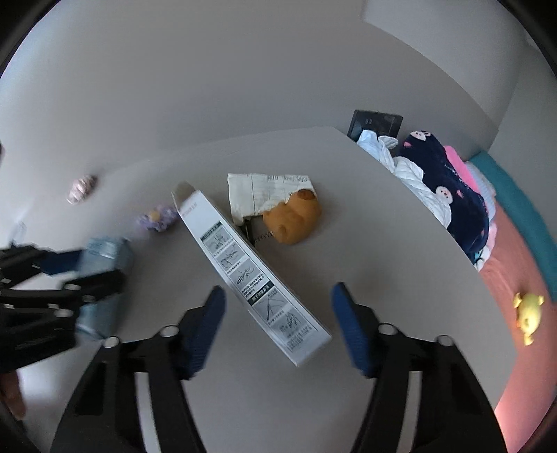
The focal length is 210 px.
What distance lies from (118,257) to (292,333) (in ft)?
0.438

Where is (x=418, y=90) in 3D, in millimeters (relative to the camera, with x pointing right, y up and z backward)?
(337, 347, -338)

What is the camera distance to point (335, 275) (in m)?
0.163

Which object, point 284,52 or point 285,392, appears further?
point 284,52

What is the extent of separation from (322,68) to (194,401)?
15.62 inches

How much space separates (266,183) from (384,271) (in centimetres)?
12.8

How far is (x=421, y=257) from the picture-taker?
0.600 feet

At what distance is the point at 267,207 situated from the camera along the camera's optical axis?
17.2 centimetres

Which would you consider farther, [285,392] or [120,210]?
[120,210]

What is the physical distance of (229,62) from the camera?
0.616 feet

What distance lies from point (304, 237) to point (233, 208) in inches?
2.39

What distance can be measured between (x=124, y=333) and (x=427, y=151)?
0.564 m

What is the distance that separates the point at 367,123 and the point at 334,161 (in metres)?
0.187

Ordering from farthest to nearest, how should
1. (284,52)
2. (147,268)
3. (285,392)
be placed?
(284,52) → (147,268) → (285,392)

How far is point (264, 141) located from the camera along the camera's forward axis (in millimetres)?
274

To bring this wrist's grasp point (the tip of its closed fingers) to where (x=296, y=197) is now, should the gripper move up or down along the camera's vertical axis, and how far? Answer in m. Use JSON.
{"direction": "up", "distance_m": 0.065}

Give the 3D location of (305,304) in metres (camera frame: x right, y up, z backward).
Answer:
(0.020, -0.049, -0.147)

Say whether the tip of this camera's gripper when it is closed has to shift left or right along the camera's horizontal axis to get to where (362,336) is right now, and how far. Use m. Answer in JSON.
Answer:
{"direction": "right", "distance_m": 0.033}

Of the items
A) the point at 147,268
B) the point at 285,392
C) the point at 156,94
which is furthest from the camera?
the point at 156,94

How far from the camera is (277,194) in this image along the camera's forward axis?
17.9 centimetres

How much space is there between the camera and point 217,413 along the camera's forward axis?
94 millimetres

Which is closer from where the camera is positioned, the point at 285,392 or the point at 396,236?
the point at 285,392

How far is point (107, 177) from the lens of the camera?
205 mm

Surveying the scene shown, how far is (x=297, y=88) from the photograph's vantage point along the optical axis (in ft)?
0.840

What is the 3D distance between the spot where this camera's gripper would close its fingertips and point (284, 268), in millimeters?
35

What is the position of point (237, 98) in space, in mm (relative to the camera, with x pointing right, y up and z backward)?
(-52, 177, -234)

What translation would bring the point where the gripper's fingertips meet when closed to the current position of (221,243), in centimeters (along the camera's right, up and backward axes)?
(-3.8, 3.1, -0.8)
